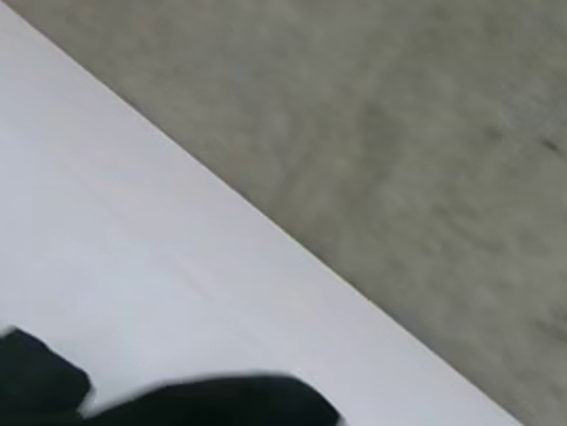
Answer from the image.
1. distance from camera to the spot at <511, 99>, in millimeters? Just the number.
583
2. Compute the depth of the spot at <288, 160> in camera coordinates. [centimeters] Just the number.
66.3
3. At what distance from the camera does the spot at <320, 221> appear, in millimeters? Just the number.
654
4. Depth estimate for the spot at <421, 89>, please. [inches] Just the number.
24.0
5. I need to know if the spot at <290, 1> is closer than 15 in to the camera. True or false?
false
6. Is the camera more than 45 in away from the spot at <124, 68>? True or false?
false
